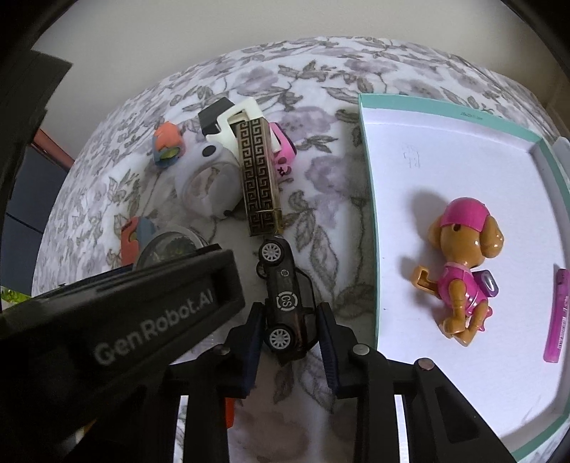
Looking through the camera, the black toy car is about 11 cm away.
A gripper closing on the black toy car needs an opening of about 3 cm.
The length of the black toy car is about 7 cm.
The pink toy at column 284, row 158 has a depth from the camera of 15 cm.
